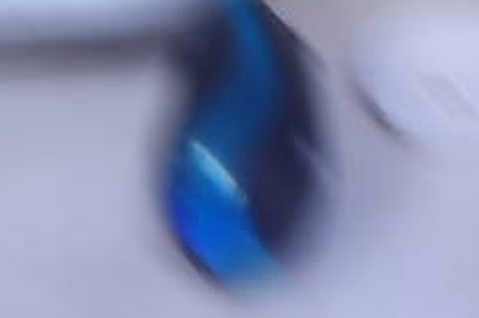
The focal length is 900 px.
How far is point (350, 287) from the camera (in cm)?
26.2
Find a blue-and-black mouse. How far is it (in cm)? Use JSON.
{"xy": [243, 150], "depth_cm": 24.1}
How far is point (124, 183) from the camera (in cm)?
30.7
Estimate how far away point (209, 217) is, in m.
0.239
